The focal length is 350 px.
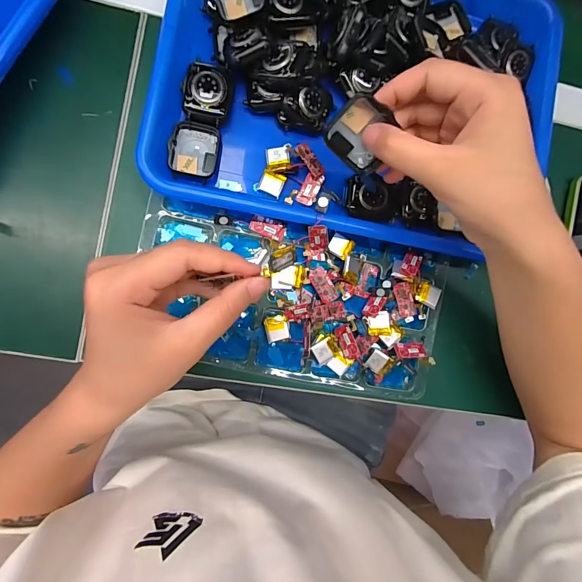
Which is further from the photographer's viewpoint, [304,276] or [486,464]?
[486,464]

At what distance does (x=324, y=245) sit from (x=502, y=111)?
0.471ft

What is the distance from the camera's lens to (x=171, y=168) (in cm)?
26.7

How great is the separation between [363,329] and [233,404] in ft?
0.716

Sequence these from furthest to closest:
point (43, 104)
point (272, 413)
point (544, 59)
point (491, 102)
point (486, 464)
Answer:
point (486, 464) > point (272, 413) > point (544, 59) > point (43, 104) > point (491, 102)

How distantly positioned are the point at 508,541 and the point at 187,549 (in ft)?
0.727

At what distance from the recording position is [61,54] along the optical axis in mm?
281

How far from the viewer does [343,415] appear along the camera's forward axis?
49.2 centimetres

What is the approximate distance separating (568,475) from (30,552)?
0.340m

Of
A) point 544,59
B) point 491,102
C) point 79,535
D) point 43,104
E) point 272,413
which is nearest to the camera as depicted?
point 491,102

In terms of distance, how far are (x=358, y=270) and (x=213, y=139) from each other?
0.521 feet

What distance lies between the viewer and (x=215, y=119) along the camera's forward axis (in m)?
0.268

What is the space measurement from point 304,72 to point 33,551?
340 millimetres

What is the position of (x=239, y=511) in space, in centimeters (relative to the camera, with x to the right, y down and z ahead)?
(-3.4, 14.5, 23.0)

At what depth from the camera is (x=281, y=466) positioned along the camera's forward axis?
0.977ft

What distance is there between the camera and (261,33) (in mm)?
260

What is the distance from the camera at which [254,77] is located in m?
0.273

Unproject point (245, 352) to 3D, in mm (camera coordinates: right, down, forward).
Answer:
(-38, 51, 292)

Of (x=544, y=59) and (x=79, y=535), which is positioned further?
(x=544, y=59)

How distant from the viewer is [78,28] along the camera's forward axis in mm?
282

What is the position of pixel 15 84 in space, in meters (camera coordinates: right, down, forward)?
(-0.217, -0.162, 0.276)

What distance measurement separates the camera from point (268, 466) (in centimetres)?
29.6

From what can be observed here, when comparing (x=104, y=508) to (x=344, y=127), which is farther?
(x=104, y=508)
